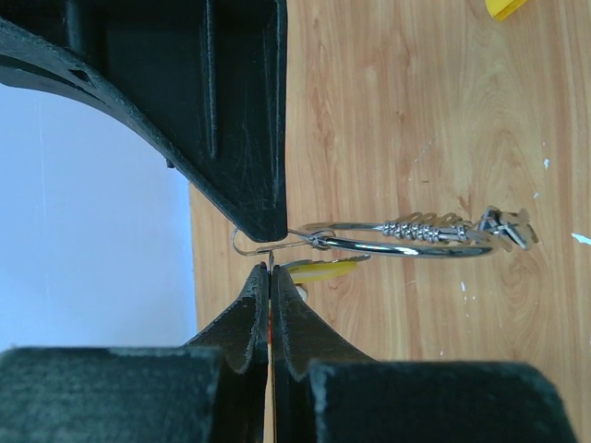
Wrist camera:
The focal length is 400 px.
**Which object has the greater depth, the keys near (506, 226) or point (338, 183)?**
Point (338, 183).

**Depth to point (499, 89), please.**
35 cm.

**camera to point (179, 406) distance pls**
3 cm.

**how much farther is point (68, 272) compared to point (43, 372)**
57 cm.

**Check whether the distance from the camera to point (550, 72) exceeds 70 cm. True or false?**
False.

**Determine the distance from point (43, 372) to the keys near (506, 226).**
37 cm.

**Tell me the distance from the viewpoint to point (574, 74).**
31 cm.

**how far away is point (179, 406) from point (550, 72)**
38 cm.

